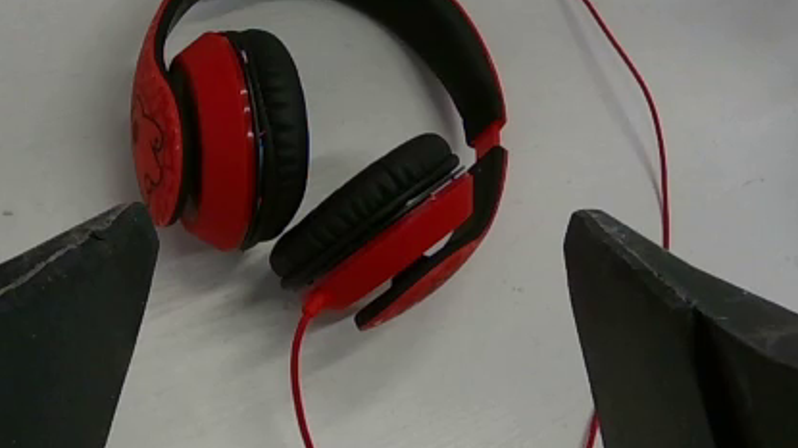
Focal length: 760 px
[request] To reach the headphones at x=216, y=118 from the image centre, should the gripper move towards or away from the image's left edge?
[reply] towards
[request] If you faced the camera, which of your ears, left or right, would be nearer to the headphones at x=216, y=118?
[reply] right
